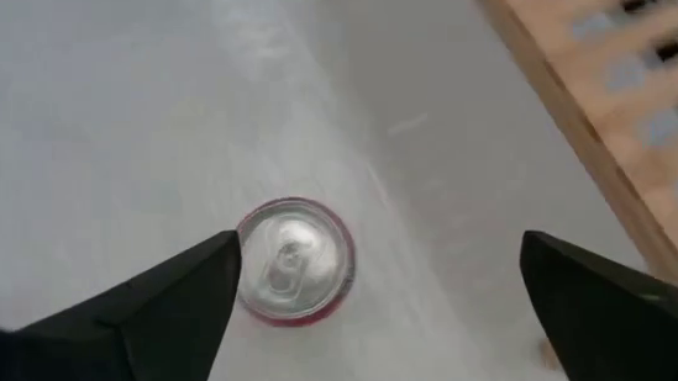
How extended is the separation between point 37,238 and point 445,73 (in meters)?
0.361

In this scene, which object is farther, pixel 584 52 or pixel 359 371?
pixel 359 371

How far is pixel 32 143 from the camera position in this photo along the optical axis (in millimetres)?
325

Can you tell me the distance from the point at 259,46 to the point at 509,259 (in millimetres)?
282

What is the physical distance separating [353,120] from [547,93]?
183 millimetres

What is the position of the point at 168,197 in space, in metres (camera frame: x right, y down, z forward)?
(-0.136, 0.006, 0.320)

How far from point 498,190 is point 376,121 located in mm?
120

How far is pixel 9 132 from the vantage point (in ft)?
1.070

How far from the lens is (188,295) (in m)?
0.077

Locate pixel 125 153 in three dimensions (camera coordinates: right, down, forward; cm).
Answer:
(-17.4, -3.0, 32.7)

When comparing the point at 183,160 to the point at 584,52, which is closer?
the point at 584,52

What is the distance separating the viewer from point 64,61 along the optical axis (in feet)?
1.127

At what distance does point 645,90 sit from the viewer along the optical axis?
173mm

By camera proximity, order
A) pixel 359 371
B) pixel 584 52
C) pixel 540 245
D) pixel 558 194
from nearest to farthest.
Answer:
pixel 540 245
pixel 584 52
pixel 359 371
pixel 558 194

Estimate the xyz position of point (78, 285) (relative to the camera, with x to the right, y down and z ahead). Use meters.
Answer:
(-0.195, 0.071, 0.302)

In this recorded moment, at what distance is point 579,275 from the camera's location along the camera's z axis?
0.272 ft

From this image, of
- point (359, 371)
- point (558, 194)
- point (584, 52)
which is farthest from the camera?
point (558, 194)

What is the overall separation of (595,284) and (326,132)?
277 mm

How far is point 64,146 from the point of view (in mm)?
326

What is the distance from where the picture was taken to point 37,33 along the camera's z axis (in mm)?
349

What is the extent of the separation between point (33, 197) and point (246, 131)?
17.2 centimetres

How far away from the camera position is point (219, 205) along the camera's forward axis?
32.1 cm

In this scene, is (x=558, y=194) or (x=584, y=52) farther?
(x=558, y=194)
